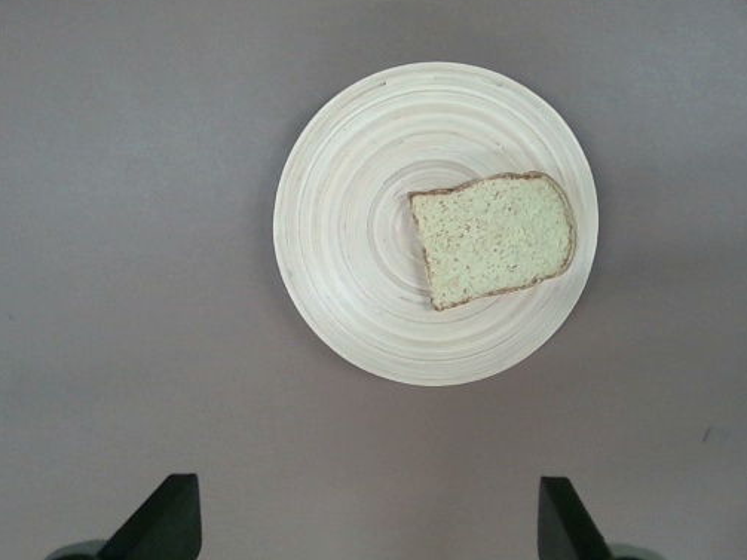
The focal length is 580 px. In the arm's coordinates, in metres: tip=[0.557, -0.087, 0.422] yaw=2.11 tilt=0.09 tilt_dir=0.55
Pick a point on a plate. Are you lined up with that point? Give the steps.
Plate: pixel (419, 127)
Going straight down, the gripper lands at: (394, 280)
Offset right in the image ≈ 0.027 m
Offset up in the image ≈ 0.146 m
Image right, in the arm's axes = (cos(yaw), sin(yaw)) = (cos(2.11), sin(2.11)) = (-0.513, 0.858)
Image up, in the arm's axes = (-sin(yaw), cos(yaw)) = (-0.858, -0.513)
Move = offset right × image right + offset up × image up = 0.027 × (-0.513, 0.858) + 0.146 × (-0.858, -0.513) = (-0.139, -0.052) m
Goal = tip + move = (0.557, -0.087) + (-0.139, -0.052) = (0.418, -0.139) m
Length of the move = √((-0.139)² + (-0.052)²) = 0.148 m
Lined up (within 0.02 m)? 0.148 ≥ 0.02, so no
